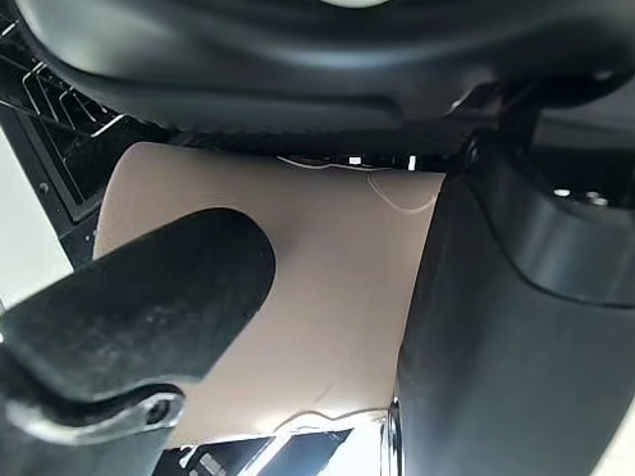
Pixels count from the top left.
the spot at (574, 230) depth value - 45 mm
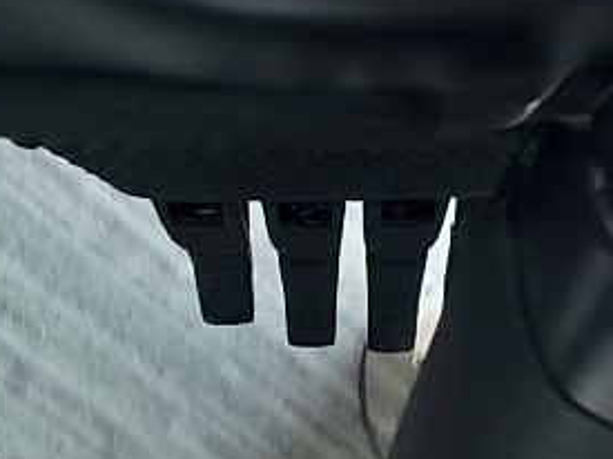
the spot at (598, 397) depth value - 57 mm
